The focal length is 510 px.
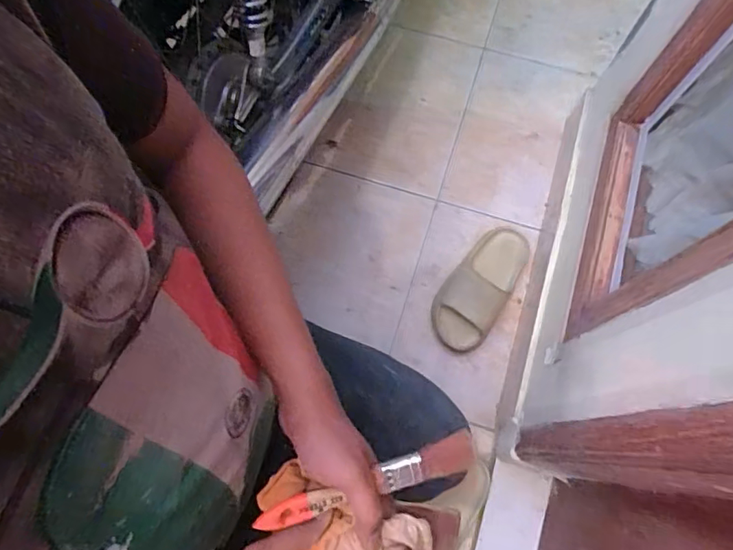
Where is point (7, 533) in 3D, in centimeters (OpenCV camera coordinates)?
(-15.8, 11.4, 22.6)

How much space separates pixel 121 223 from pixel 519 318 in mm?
796

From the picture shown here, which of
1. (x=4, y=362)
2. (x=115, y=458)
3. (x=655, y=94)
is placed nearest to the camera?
(x=4, y=362)

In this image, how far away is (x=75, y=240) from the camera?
234 mm

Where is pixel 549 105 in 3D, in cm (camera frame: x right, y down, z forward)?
(39.2, -36.4, 110.0)

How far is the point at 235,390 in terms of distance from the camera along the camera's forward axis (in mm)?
392

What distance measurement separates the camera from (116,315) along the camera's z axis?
10.20 inches

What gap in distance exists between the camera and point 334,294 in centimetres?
97.2

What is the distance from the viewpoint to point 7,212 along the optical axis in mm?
208

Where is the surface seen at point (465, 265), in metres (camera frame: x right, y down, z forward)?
(0.175, -0.018, 0.907)

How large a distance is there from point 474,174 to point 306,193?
0.343 meters

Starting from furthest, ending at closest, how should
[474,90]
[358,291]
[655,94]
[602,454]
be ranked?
[474,90]
[358,291]
[655,94]
[602,454]

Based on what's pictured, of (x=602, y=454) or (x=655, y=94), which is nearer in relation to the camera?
(x=602, y=454)

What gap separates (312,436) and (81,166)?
249mm

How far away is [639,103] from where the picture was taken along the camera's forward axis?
2.442 ft

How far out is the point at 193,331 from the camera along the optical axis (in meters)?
0.337

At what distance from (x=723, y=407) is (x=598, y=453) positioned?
0.590 ft

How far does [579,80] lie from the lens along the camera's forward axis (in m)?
1.129

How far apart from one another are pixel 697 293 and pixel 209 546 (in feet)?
1.449

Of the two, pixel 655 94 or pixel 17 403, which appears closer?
pixel 17 403

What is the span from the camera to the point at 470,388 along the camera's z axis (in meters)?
0.916

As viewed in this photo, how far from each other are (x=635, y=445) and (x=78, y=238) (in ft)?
1.459

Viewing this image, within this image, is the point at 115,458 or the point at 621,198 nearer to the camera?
the point at 115,458
